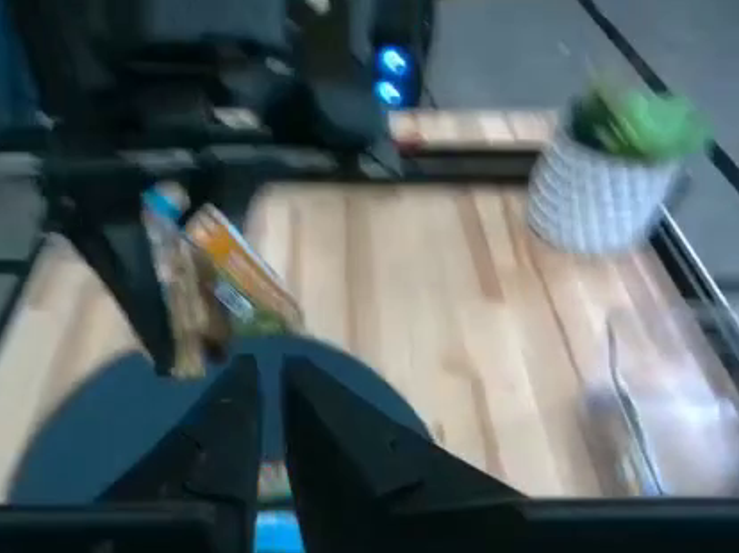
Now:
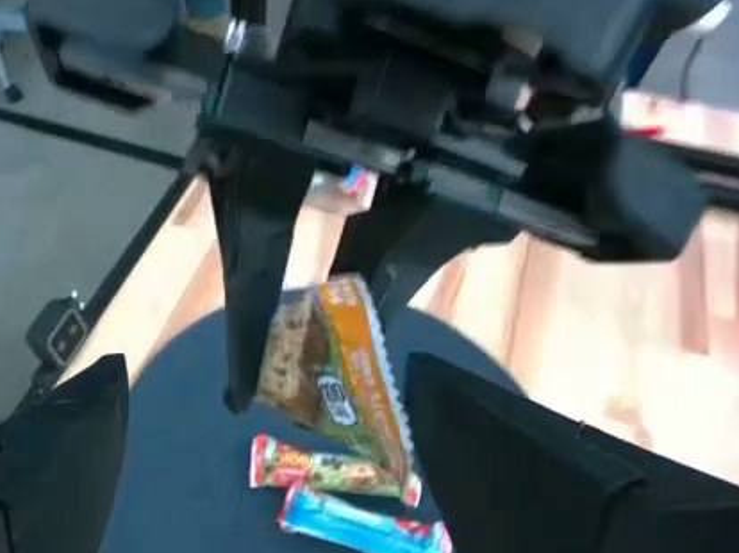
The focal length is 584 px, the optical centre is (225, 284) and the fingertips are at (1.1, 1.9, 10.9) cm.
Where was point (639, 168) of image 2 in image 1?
[331, 96]
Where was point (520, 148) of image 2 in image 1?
[262, 117]
